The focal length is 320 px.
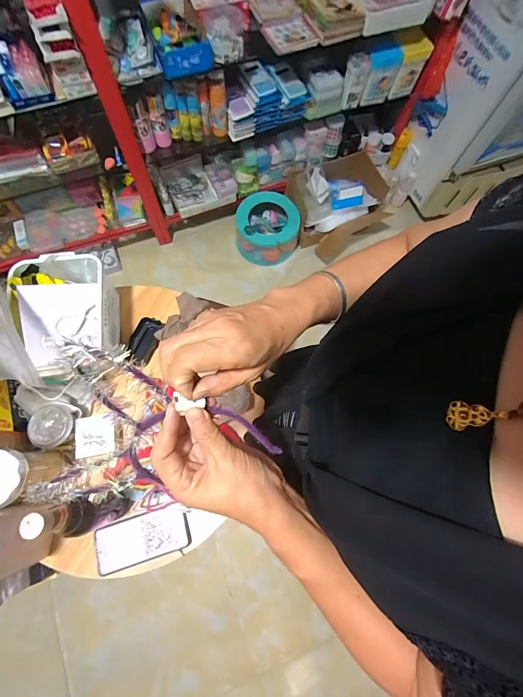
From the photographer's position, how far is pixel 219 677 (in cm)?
103.4

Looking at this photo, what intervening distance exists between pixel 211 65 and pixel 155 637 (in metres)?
1.848

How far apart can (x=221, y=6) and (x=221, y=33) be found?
125 mm

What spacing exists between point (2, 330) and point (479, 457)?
593mm

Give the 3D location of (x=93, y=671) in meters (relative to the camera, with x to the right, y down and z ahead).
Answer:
(-0.550, 1.053, 1.003)

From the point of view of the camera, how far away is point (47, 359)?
567 mm

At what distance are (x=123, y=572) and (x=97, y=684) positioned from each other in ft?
2.860

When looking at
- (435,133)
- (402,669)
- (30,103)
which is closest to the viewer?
(402,669)

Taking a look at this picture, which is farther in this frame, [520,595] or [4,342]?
[4,342]

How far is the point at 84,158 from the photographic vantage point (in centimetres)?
106.2

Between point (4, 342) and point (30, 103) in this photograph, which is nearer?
point (4, 342)

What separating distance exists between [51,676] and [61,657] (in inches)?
1.96

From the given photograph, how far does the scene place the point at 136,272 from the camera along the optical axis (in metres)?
1.483

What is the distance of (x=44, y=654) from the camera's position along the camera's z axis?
999mm

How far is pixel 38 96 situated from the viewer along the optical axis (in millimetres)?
841

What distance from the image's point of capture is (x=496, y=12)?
44.94 inches

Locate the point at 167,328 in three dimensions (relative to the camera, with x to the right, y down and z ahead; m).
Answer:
(-0.199, -0.042, 0.655)

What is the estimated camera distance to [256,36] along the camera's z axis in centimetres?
100.6

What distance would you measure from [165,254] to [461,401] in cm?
152.7

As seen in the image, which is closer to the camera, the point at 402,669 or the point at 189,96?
the point at 402,669

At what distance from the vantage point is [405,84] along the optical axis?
1.274m

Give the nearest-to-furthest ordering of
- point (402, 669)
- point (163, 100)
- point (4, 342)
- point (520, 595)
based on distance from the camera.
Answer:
1. point (520, 595)
2. point (402, 669)
3. point (4, 342)
4. point (163, 100)

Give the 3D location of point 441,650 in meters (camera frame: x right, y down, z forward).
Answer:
(0.104, 0.175, 0.186)
